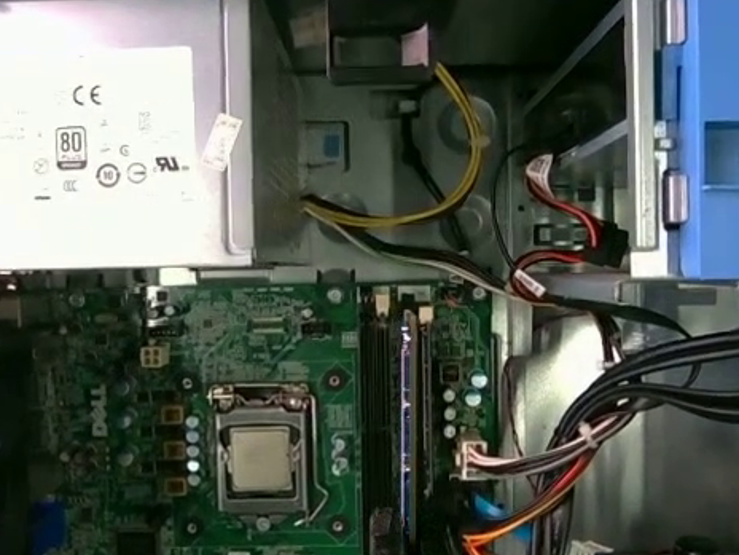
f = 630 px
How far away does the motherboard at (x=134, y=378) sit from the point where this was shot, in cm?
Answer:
~32.0 cm
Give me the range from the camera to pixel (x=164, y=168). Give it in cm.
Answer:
~17.7 cm
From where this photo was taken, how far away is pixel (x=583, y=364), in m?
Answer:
~0.334 m
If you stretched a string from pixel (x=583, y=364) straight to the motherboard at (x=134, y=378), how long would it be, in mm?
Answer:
~234 mm
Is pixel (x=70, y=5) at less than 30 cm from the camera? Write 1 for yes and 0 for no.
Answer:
1
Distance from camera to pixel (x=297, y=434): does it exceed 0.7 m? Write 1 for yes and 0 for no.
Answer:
0
